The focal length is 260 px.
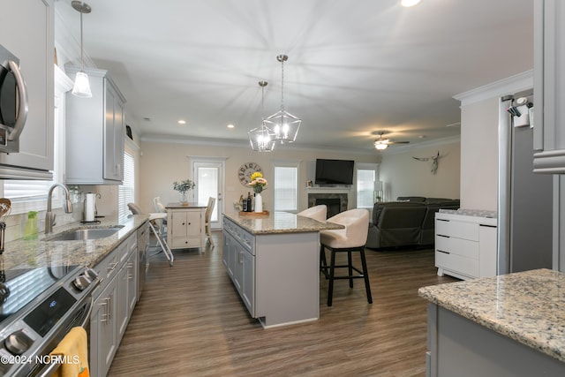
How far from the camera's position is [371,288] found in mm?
3293

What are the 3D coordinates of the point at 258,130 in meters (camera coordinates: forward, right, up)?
(3.65, -0.34, 0.81)

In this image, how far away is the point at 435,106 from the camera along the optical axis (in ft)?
15.0

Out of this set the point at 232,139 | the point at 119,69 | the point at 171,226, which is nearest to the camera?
the point at 119,69

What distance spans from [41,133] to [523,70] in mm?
4680

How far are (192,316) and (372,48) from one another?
3.23 m

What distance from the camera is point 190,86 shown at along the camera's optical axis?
370cm

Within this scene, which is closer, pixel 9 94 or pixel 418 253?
pixel 9 94

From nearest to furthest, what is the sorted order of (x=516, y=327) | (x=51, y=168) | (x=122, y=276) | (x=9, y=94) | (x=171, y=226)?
(x=516, y=327) < (x=9, y=94) < (x=51, y=168) < (x=122, y=276) < (x=171, y=226)

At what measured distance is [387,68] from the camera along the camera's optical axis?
313cm

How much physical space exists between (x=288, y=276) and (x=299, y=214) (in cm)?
128

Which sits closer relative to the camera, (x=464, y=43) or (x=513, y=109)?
(x=513, y=109)

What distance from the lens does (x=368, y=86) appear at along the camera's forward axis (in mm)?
3678

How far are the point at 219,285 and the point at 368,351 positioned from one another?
201 centimetres

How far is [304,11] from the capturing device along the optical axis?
6.93ft

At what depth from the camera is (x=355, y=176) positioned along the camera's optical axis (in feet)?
30.5

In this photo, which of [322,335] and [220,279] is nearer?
[322,335]

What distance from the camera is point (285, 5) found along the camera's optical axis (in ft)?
6.74

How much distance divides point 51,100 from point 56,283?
1.05 meters

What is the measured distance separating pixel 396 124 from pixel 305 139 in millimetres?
2547

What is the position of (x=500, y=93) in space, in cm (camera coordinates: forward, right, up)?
(359, 299, 131)

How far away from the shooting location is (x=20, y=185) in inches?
74.5

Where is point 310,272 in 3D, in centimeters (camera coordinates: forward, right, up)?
(245, 26, -78)
